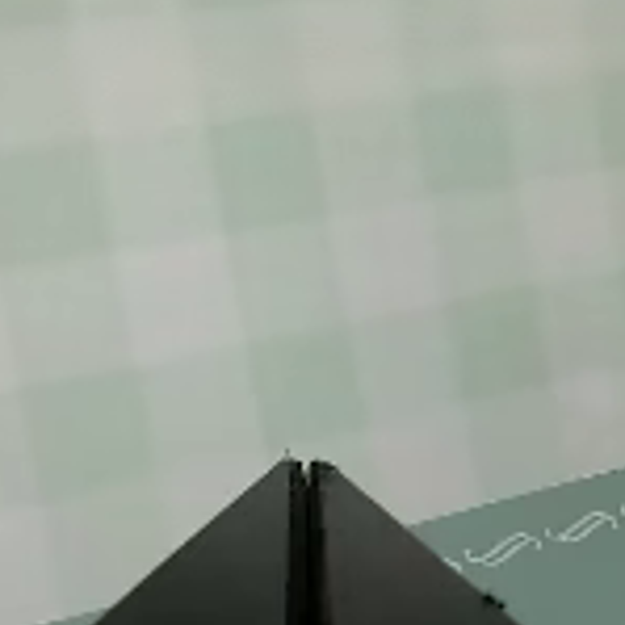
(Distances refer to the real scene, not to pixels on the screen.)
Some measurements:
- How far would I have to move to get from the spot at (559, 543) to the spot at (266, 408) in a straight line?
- ~129 mm
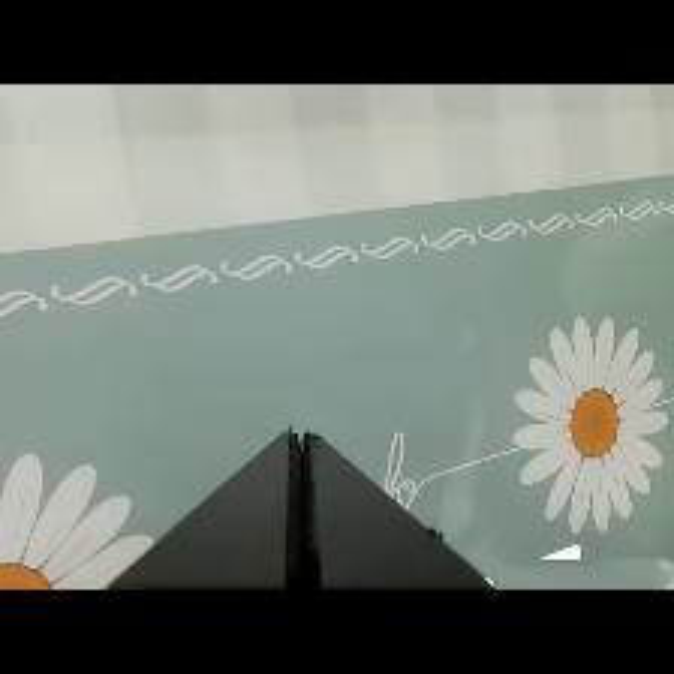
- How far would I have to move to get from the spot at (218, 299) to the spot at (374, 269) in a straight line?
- ~79 mm
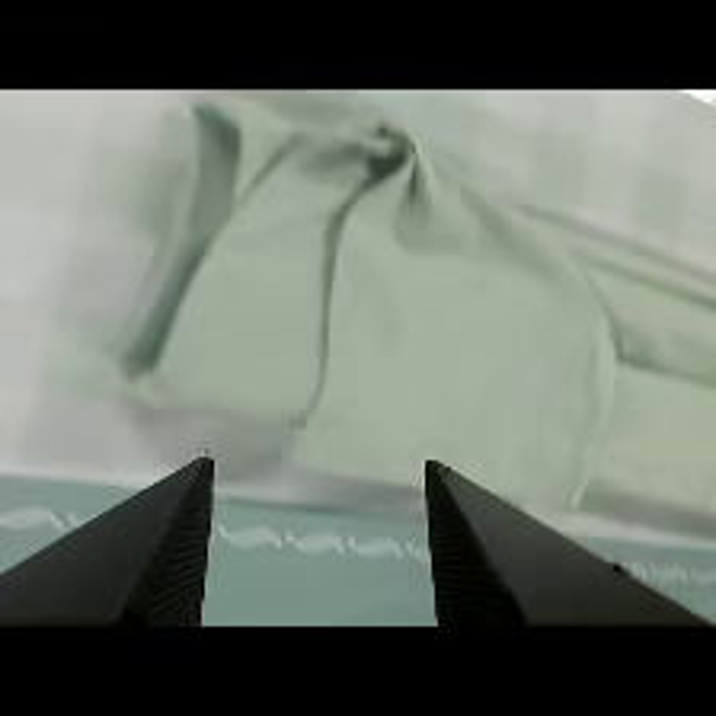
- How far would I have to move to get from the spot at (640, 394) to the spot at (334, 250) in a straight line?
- ~217 mm
